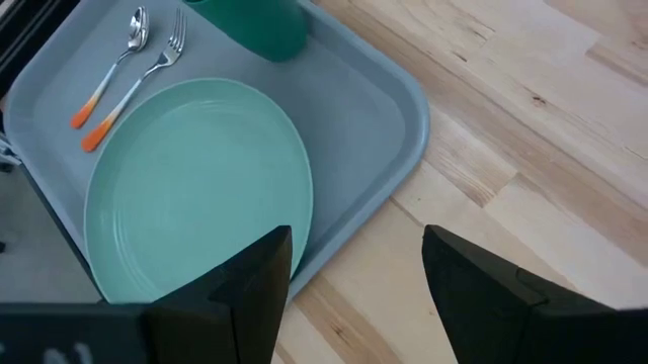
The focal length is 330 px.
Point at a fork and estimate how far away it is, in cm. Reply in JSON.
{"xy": [172, 52], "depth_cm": 38.2}
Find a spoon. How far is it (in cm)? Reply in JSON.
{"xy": [138, 28], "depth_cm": 39.0}
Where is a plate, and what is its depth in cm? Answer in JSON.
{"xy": [200, 181], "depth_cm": 34.5}
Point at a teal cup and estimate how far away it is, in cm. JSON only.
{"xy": [264, 23], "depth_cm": 27.2}
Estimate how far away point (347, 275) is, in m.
0.295
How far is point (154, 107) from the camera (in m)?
0.365
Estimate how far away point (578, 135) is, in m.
0.269
